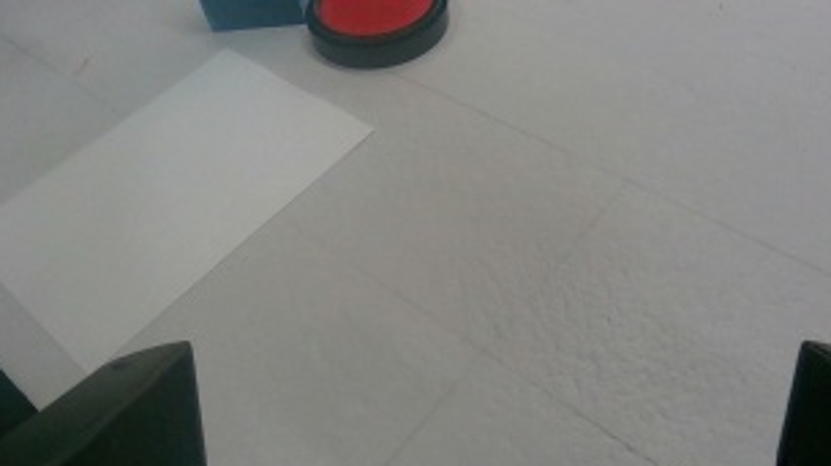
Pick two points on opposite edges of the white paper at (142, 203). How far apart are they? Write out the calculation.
Real size ≈ 14.5 cm
Edge pixels: (25, 304), (284, 82)
Apparent size = √((284 − 25)² + (304 − 82)²) = 341 px
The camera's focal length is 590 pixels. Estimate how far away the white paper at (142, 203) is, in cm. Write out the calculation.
Distance from the camera = focal length × real size / apparent size = 590 × 14.5 / 341 = 25.1 cm
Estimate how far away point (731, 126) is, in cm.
23.6
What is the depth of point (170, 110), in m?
0.27
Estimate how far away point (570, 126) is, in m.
0.24
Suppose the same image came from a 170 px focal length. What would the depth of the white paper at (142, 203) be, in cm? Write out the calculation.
Distance from the camera = focal length × real size / apparent size = 170 × 14.5 / 341 = 7.2 cm
